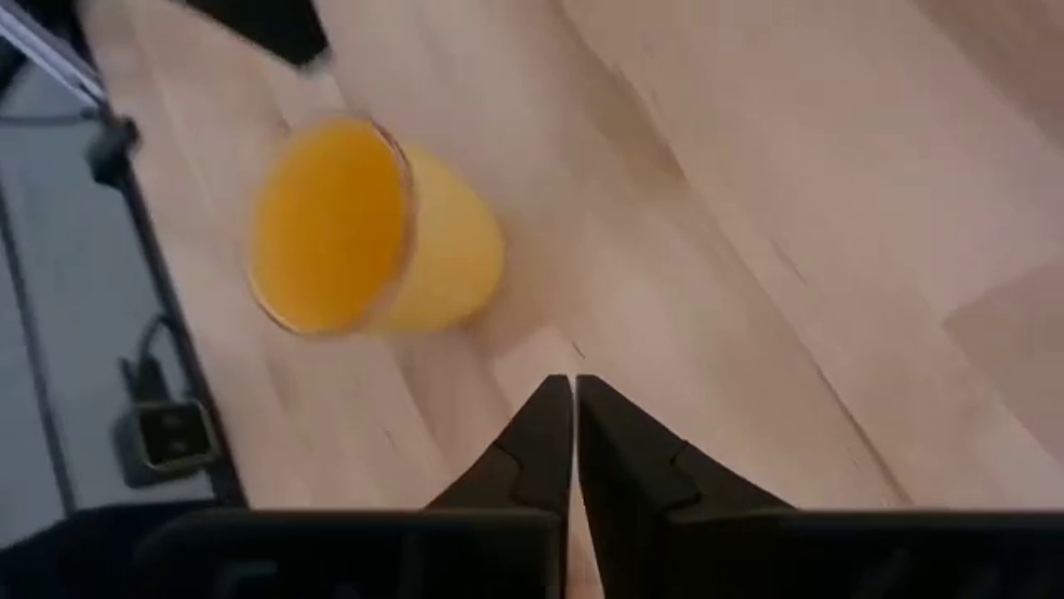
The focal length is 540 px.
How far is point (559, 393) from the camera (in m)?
0.095
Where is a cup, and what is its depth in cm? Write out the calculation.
Pixel: (374, 252)
Endpoints: (251, 225), (497, 225)
Apparent span = 497 - 251 = 246 px
True span: about 10.9 cm
Depth = focal length * true span / apparent span = 540 * 10.9 / 246 = 23.9 cm
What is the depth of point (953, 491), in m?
0.205
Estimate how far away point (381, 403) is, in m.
0.312
